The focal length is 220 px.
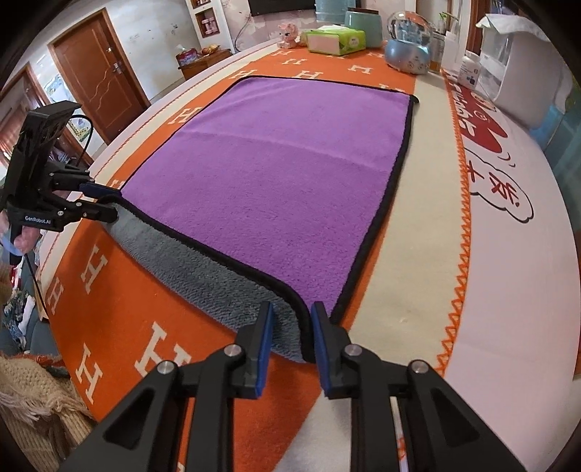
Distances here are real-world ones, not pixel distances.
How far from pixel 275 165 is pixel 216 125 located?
5.03 inches

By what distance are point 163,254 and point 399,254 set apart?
0.182 metres

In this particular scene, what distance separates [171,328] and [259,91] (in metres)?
0.329

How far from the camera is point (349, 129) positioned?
204 millimetres

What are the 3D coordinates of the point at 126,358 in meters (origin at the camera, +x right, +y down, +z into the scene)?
(-0.136, 0.090, 0.129)

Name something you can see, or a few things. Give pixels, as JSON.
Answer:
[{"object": "green tissue box", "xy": [335, 39]}, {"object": "white appliance", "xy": [523, 61]}, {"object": "pink toy", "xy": [288, 35]}, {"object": "blue snow-globe jar", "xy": [408, 43]}]

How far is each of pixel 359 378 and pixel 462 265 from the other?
131 millimetres

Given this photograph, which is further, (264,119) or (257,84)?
(257,84)

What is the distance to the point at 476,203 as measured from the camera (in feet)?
0.508

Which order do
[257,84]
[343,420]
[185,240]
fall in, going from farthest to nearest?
[257,84]
[185,240]
[343,420]

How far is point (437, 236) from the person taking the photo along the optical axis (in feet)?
0.479

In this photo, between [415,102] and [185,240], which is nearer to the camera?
[185,240]

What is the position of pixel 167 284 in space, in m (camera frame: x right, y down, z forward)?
(-0.095, 0.027, 0.151)

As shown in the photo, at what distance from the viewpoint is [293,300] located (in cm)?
12.1

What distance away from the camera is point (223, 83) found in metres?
0.337

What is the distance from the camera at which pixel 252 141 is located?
212 mm

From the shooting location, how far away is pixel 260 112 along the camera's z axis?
0.239 meters

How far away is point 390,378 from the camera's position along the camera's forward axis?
0.066m
